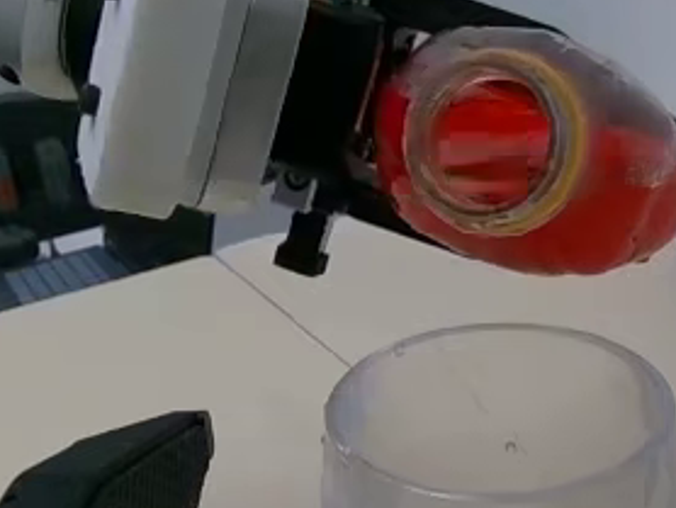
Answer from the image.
relative depth pixel (74, 13) wrt pixel (156, 100): 6.4 centimetres
relative depth pixel (25, 263) wrt pixel (154, 103): 86.9 centimetres
relative depth pixel (295, 246) wrt pixel (470, 244): 5.9 centimetres
pixel (516, 49) range from camera: 18.0 centimetres
est. distance pixel (74, 13) to pixel (470, 244): 11.3 centimetres
direct distance pixel (516, 49)–pixel (295, 246): 8.8 centimetres
